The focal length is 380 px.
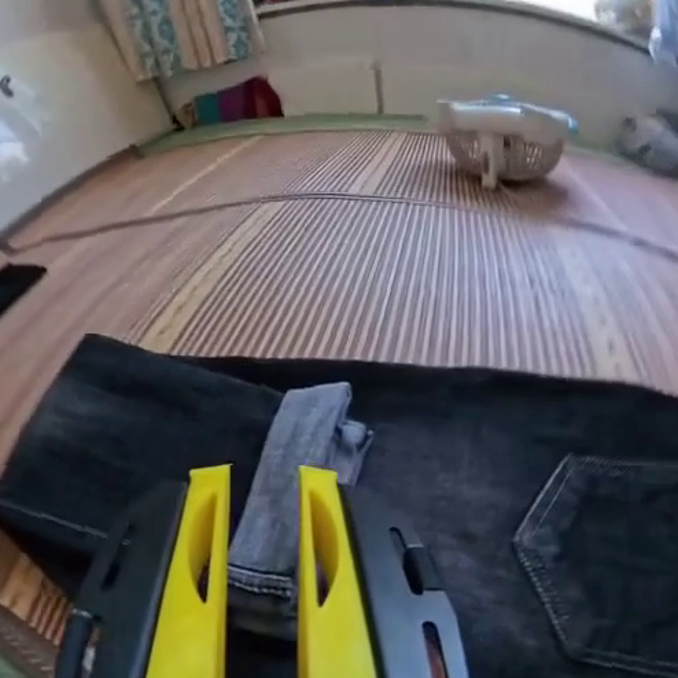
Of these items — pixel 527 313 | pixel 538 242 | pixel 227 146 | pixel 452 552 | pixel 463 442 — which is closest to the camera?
pixel 452 552

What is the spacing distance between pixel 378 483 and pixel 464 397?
13.1 cm

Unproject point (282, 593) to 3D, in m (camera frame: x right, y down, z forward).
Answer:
(-0.036, 0.175, 0.227)

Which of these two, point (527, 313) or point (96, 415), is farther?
point (527, 313)

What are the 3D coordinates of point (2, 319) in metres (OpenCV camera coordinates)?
(-0.806, -0.122, 0.742)

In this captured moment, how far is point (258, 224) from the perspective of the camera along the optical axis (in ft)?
2.725

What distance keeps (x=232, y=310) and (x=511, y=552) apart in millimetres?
476

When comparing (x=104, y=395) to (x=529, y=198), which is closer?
(x=104, y=395)

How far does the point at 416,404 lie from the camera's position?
392 mm

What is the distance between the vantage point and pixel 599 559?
0.250 metres

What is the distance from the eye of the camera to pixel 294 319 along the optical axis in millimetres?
541

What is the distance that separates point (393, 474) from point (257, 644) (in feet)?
0.624

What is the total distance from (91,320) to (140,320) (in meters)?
0.126

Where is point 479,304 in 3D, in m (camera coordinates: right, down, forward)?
(0.197, -0.057, 0.549)

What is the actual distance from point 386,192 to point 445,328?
542mm

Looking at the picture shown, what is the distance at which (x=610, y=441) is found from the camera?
1.087ft

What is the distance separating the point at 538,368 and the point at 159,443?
0.436 meters

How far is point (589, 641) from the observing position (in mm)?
200

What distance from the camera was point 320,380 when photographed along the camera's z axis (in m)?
0.419

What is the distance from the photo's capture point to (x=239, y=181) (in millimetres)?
1154

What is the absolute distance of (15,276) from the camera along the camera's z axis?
902mm

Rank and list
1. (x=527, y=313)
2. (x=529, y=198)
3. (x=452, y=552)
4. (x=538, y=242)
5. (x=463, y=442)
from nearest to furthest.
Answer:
(x=452, y=552), (x=463, y=442), (x=527, y=313), (x=538, y=242), (x=529, y=198)

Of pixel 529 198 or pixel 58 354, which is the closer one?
pixel 58 354
